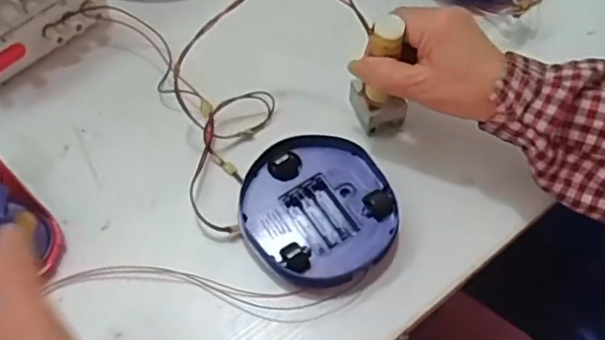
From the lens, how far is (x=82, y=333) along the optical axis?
37.3 centimetres

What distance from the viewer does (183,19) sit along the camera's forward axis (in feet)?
1.815

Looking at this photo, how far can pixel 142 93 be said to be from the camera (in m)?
0.485

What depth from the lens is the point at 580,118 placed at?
1.206 ft

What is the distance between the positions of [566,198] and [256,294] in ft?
0.731

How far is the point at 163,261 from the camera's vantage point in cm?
40.4

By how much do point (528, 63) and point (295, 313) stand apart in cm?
22.9

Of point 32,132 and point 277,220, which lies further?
point 32,132

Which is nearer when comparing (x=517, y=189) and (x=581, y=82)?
(x=581, y=82)

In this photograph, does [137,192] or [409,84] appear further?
[137,192]

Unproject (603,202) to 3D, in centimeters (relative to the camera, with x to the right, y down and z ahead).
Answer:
(20.5, 2.2, 38.3)

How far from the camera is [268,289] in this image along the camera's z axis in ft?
1.284

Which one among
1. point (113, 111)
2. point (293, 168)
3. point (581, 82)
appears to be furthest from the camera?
point (113, 111)

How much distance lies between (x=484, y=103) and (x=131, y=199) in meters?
0.264

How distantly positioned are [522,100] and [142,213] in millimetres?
280

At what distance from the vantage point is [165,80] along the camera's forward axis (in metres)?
0.472

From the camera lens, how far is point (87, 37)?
20.00 inches

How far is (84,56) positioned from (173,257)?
210 mm

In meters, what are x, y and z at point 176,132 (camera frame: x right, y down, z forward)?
(-0.101, -0.030, 0.465)

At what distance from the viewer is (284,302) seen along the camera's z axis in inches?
15.23

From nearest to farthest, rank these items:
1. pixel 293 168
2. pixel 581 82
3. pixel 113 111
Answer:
pixel 581 82
pixel 293 168
pixel 113 111

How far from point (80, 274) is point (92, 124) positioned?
13.0 centimetres

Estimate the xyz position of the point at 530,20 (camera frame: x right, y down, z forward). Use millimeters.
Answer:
(210, -137, 531)
